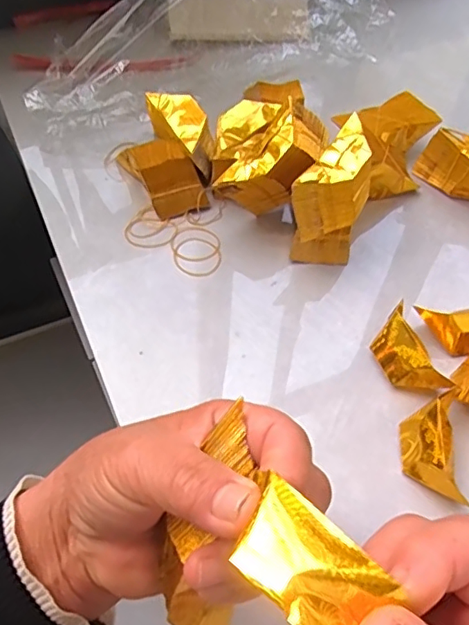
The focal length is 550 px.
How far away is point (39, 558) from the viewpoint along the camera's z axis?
9.35 inches

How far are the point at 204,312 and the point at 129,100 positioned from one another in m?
0.239

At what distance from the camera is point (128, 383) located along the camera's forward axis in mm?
364

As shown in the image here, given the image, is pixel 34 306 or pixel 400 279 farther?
pixel 34 306

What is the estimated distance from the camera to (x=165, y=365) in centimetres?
37.4

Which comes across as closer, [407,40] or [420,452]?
[420,452]

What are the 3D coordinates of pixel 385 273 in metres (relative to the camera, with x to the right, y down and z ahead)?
(0.119, -0.031, 0.429)

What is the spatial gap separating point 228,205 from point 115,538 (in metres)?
0.306

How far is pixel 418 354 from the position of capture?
357 millimetres

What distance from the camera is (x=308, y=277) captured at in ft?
1.396

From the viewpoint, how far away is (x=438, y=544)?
17.2cm

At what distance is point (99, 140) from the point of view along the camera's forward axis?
0.506 meters

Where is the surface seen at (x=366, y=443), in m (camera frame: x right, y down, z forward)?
(0.084, 0.083, 0.350)

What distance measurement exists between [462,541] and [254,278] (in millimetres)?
269

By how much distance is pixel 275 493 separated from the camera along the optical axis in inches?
6.94

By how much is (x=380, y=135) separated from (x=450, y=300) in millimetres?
165

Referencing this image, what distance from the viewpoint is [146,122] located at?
0.519 metres

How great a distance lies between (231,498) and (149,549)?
71 millimetres

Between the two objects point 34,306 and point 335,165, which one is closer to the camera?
point 335,165

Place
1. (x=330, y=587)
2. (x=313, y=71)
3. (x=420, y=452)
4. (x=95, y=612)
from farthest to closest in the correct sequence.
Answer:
(x=313, y=71) > (x=420, y=452) > (x=95, y=612) > (x=330, y=587)

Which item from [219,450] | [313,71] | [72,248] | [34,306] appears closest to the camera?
[219,450]

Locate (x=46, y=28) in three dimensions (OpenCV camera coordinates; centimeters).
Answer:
(-21.9, -33.1, 62.7)

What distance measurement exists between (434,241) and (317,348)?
149 mm
